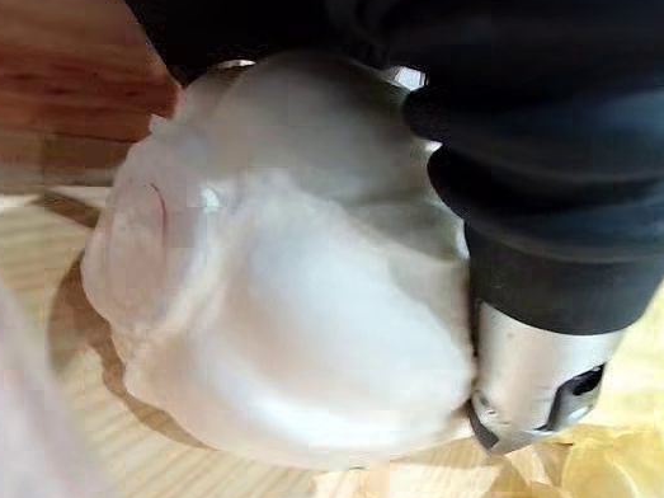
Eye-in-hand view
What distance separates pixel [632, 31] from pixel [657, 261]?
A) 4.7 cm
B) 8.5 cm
A)
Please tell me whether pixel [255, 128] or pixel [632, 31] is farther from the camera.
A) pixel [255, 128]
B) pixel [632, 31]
A)
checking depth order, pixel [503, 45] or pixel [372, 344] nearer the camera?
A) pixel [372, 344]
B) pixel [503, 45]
B)
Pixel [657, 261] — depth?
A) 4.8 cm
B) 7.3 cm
B)
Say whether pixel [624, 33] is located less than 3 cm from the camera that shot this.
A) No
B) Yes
A)
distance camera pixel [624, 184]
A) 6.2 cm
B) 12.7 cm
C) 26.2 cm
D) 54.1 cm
A)
